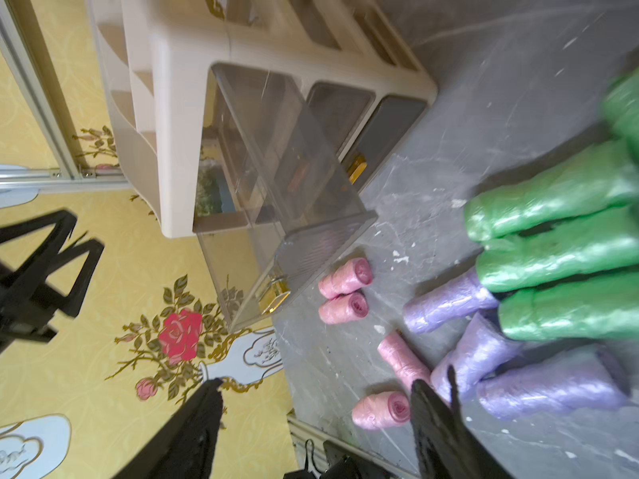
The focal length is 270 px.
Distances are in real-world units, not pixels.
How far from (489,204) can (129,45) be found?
0.960 feet

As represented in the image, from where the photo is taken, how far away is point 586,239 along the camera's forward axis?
0.185m

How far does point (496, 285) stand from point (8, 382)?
883 mm

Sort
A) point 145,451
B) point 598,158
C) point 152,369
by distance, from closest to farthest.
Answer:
point 145,451 → point 598,158 → point 152,369

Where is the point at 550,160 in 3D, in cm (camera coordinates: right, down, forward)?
(18.2, -5.9, 22.2)

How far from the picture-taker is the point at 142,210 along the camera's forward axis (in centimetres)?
73.7

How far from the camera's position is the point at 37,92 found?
1.474 feet

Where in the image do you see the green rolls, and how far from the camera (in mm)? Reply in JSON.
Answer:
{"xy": [564, 252], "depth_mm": 195}

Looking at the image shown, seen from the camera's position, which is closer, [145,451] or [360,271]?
[145,451]

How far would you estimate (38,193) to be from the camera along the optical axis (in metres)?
0.634

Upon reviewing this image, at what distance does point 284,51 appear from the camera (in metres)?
0.187

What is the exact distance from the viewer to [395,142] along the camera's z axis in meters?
0.325

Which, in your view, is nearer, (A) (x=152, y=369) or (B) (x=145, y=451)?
(B) (x=145, y=451)

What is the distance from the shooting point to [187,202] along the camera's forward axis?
0.262 meters

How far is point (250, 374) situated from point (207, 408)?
0.758m

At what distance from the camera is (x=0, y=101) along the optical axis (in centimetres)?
45.9

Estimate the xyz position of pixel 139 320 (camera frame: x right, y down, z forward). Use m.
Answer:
(-0.458, 0.193, 0.663)

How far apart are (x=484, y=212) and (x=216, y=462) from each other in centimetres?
79.6
